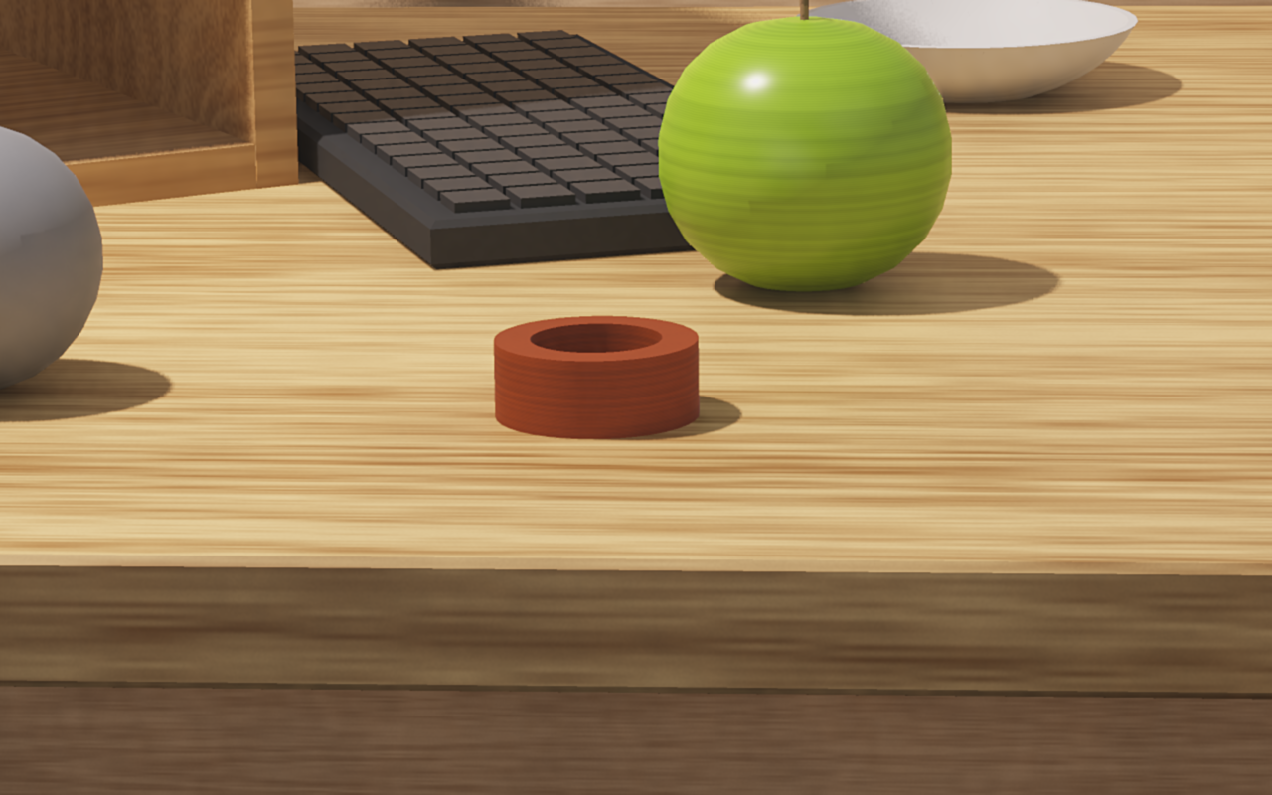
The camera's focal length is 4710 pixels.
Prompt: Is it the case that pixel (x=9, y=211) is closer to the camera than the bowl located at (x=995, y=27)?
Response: Yep.

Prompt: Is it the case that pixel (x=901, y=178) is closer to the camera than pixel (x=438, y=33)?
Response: Yep.

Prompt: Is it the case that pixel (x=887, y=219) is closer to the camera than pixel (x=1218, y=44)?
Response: Yep.

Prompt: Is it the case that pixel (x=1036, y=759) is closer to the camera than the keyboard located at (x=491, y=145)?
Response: Nope.

